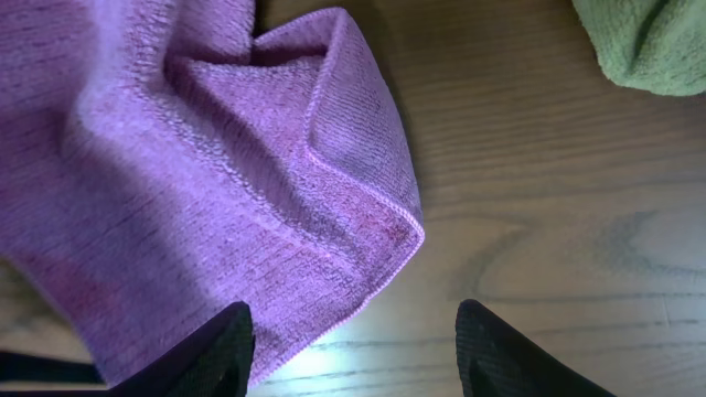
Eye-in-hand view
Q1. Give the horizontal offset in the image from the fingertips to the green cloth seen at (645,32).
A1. 5.7 inches to the right, roughly.

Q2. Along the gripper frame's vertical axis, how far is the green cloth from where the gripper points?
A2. Roughly 2.8 inches up.

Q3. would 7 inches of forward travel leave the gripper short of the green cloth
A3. no

